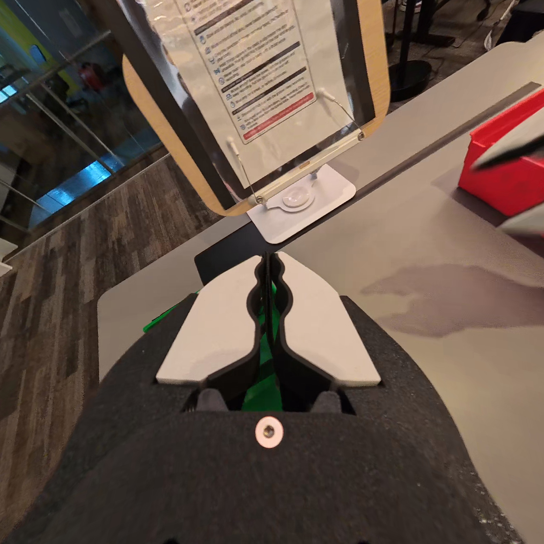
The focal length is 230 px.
camera range gap the red bin at 500,182 over the spot at 288,510 ... 0.31 m
the spot at 476,53 z-depth ... 1.64 m
the spot at 77,150 distance from lens ... 3.49 m
the spot at 146,152–the red bin at 500,182 distance ... 3.08 m
depth at the spot at 60,331 ... 1.65 m
spatial distance the spot at 15,231 to the spot at 415,281 ... 4.10 m
the spot at 146,152/the spot at 415,281 closer to camera ... the spot at 415,281
